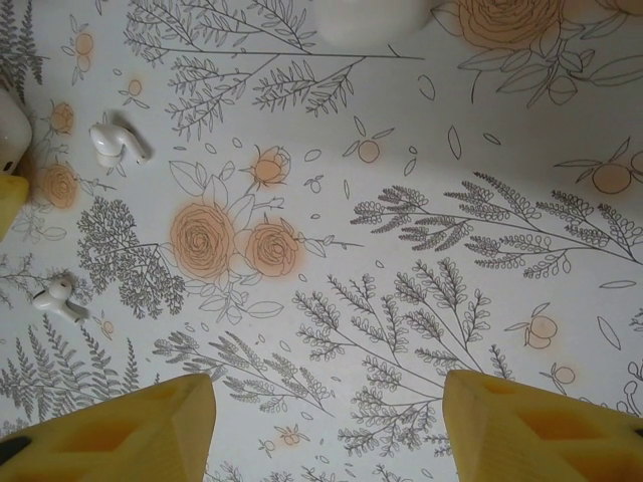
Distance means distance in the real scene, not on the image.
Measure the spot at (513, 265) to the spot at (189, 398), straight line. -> Approx. 12.8 cm
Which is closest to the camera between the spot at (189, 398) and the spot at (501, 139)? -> The spot at (189, 398)
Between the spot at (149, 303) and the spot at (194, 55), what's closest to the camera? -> The spot at (194, 55)
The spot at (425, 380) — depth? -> Approx. 17.2 cm
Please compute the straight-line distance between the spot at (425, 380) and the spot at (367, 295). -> Approx. 4.5 cm
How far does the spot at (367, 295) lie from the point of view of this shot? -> Approx. 17.6 cm
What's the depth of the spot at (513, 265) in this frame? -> Approx. 15.3 cm
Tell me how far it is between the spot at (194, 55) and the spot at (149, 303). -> Approx. 13.6 cm
